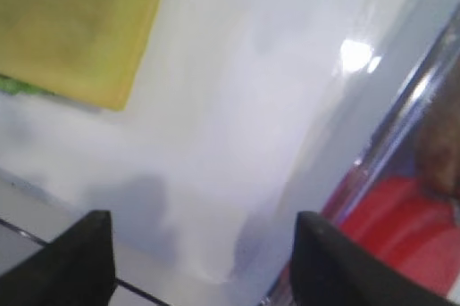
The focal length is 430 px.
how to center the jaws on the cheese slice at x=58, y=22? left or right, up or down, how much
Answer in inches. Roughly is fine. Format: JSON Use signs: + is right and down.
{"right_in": -2, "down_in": -2}
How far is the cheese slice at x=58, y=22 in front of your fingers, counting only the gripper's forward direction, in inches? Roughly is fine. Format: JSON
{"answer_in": 3}
